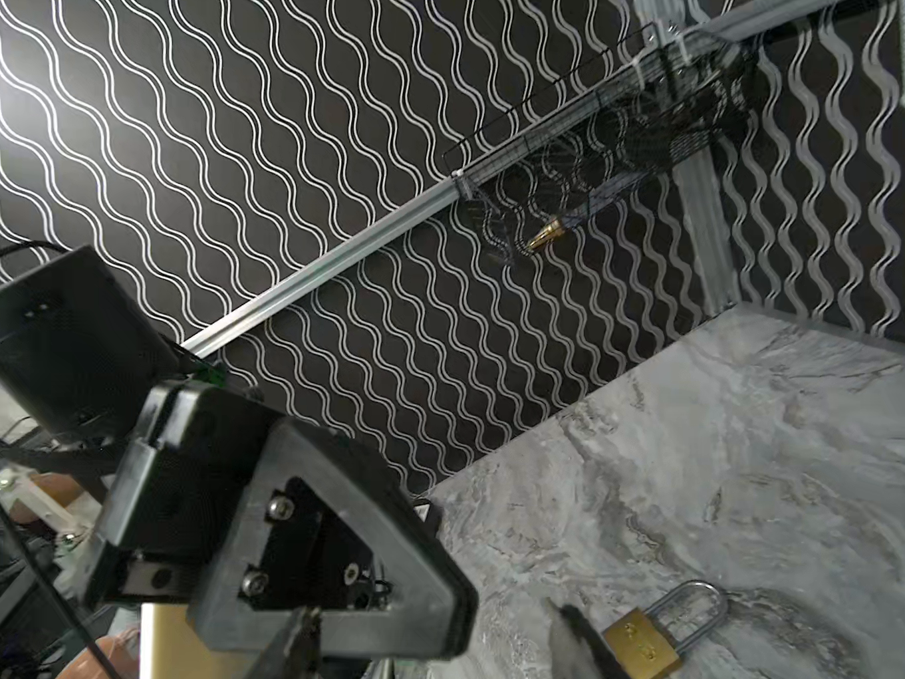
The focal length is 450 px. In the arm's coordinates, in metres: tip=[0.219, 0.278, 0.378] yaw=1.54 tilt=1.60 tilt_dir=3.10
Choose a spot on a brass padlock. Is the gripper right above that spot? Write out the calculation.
Brass padlock: at (648, 656)
Spot straight below the gripper: (450, 665)
Gap right in the image ≈ 0.047 m
Gap up in the image ≈ 0.198 m
Image right, in the arm's axes = (cos(yaw), sin(yaw)) = (cos(1.54), sin(1.54)) = (0.031, 1.000)
Image up, in the arm's axes = (-sin(yaw), cos(yaw)) = (-1.000, 0.031)
Move = gap right * image right + gap up * image up = 0.047 * (0.031, 1.000) + 0.198 * (-1.000, 0.031) = (-0.197, 0.053) m
Goal = tip + move = (0.219, 0.278) + (-0.197, 0.053) = (0.022, 0.331) m
Distance to move = sqrt((-0.197)^2 + 0.053^2) = 0.204 m
Lined up (within 0.02 m)? 0.204 >= 0.02, so no
